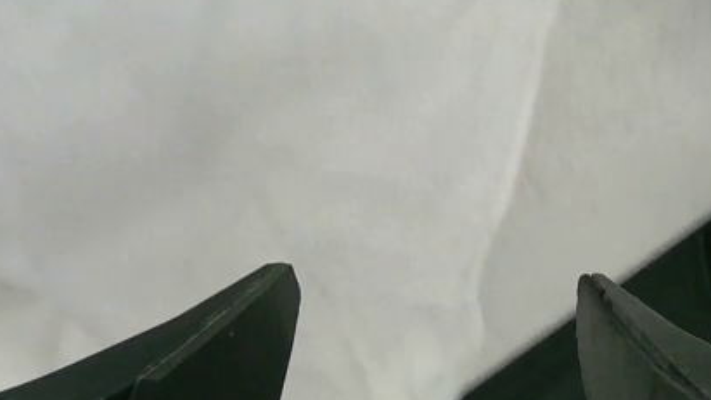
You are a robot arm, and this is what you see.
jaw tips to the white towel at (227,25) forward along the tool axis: 167 mm
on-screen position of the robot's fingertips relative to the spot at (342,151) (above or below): below
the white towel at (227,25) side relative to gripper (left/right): left
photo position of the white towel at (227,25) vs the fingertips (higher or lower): higher
